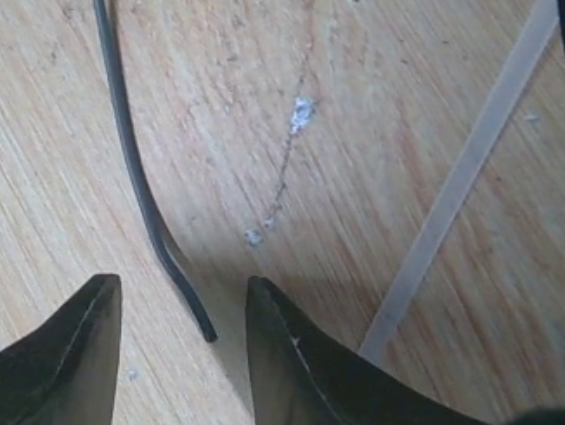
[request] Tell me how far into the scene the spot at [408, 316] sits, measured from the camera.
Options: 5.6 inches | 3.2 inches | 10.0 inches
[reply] 5.6 inches
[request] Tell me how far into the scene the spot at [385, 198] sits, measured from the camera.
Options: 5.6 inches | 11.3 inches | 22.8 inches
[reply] 5.6 inches
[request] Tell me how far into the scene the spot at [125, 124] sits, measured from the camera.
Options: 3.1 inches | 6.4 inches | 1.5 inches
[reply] 6.4 inches
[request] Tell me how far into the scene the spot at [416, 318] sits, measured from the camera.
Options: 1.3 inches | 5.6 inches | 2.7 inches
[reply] 5.6 inches
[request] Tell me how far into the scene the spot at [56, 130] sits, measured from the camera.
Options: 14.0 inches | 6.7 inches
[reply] 6.7 inches
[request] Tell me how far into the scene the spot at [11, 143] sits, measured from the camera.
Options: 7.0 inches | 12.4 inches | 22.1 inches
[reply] 7.0 inches
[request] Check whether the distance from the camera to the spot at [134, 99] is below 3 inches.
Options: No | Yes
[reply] No
